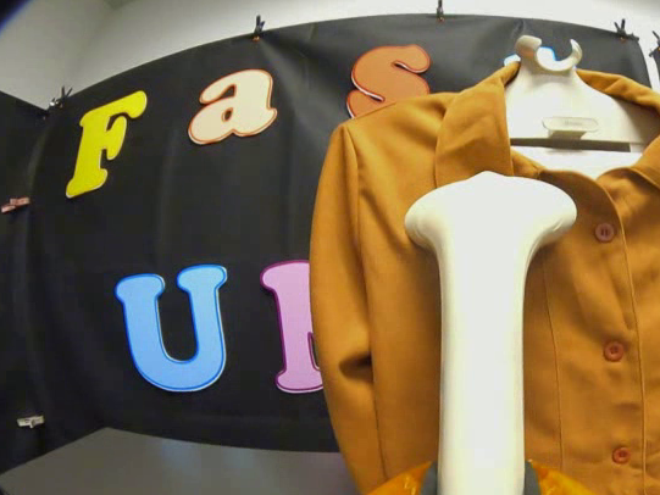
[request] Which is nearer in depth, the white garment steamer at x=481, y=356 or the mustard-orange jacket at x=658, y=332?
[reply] white garment steamer
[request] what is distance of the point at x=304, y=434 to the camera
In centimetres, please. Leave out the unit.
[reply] 81.4
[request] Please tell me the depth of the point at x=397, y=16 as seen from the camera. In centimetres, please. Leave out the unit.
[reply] 96.0
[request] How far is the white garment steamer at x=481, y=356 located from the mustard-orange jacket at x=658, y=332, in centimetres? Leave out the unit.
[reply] 20.7
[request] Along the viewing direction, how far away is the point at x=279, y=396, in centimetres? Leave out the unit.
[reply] 83.7
